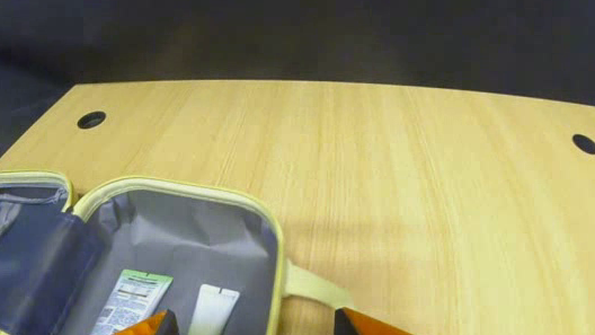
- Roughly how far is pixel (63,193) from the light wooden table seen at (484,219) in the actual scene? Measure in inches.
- ~18.9 in
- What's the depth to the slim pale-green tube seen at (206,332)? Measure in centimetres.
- ~28.1 cm
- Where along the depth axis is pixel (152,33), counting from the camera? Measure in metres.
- ~0.518 m
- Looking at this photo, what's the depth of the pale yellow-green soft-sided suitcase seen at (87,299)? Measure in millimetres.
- ~279 mm
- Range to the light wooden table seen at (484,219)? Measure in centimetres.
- ~39.3 cm
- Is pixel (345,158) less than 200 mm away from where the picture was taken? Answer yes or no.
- no
